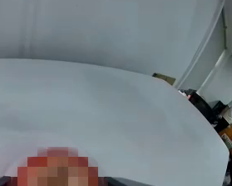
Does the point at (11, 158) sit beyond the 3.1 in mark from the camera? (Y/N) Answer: Y
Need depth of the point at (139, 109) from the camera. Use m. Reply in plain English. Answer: The distance from the camera to the point at (139, 109) is 0.386 m.
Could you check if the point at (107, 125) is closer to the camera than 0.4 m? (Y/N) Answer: Y
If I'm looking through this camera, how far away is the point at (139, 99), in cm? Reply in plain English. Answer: Along the camera's viewing axis, the point at (139, 99) is 44.3 cm out.
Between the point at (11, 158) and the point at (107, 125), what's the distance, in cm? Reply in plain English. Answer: The real-world distance between the point at (11, 158) and the point at (107, 125) is approximately 19.3 cm.
